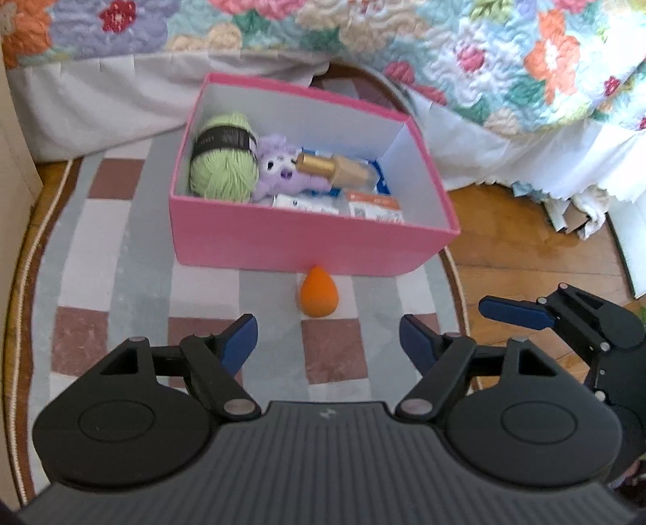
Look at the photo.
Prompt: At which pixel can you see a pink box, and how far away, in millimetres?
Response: (306, 242), 274mm

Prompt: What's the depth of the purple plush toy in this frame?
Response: 349mm

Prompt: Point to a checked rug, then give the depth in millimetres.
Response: (120, 282), 250mm

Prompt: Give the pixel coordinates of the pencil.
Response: not found

